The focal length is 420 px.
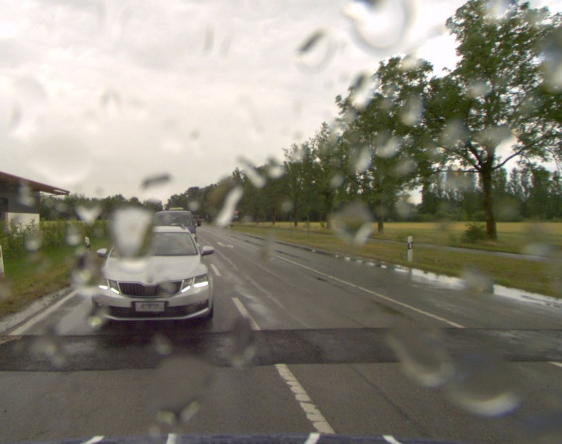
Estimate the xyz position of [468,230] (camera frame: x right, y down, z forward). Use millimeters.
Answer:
(10813, 530, 29750)

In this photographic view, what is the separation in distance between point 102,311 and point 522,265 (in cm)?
1523

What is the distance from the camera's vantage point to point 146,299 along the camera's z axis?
5086 mm

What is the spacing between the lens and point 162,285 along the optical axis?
5510 mm

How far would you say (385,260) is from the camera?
17081 millimetres

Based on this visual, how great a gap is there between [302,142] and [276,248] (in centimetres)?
3123

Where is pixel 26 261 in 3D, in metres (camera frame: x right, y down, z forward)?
(-11.59, 1.79, 16.87)

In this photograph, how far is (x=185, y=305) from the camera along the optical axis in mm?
5483

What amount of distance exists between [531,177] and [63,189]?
6032 centimetres

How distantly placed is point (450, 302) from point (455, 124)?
677 inches

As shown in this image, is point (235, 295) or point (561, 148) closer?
point (235, 295)

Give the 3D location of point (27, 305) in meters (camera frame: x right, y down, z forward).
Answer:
(-4.96, 1.65, 7.26)

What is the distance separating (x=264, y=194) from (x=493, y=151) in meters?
53.3

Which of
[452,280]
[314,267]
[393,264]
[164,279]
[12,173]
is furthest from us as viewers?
[12,173]

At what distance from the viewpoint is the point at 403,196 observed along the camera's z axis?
4010 cm

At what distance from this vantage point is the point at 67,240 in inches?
1017

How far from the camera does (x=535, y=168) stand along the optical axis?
28.2 meters

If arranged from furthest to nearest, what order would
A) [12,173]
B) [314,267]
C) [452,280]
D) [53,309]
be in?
[12,173], [314,267], [452,280], [53,309]

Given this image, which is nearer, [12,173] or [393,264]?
[393,264]

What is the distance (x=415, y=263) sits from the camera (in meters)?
17.3

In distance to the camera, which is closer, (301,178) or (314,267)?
(314,267)

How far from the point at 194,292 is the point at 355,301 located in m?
3.96

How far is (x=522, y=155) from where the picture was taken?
27.6 m
